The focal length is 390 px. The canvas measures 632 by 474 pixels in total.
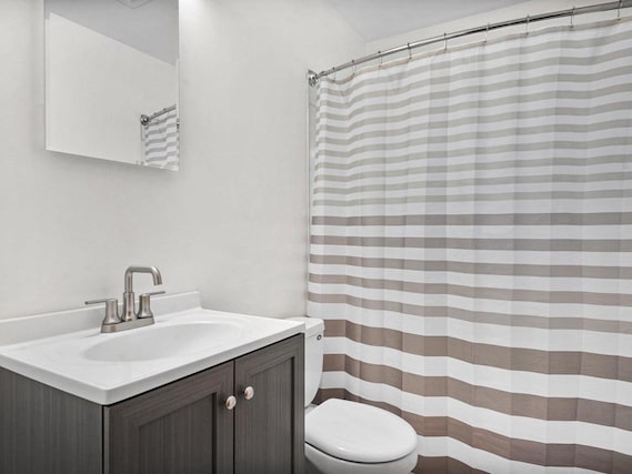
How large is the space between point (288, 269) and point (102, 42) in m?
1.16

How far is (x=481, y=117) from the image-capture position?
5.11ft

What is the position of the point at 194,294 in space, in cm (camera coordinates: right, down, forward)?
(-43, 21, 140)

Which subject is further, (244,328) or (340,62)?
(340,62)

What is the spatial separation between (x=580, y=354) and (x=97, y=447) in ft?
5.01

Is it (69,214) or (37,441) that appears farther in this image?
(69,214)

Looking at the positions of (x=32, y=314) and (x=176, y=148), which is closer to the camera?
(x=32, y=314)

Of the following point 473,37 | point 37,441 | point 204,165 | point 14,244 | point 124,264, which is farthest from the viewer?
point 473,37

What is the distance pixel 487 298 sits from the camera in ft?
5.08

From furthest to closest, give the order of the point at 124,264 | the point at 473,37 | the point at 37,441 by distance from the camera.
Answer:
the point at 473,37 → the point at 124,264 → the point at 37,441

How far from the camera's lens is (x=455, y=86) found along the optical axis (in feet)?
5.26

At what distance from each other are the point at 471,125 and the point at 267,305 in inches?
45.7

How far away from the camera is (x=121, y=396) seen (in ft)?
2.33

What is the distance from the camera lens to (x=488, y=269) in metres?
1.55

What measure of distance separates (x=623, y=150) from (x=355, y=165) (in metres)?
1.02

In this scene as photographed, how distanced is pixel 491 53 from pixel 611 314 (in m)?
1.07

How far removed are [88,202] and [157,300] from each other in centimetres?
37

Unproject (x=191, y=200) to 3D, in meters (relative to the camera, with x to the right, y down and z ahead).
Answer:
(-0.45, -0.13, 1.43)

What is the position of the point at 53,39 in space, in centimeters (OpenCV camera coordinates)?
(-70, -53, 105)

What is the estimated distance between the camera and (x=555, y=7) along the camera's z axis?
6.63ft

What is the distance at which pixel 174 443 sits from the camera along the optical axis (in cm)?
82

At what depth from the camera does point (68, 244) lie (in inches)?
42.9

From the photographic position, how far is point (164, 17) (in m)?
1.31
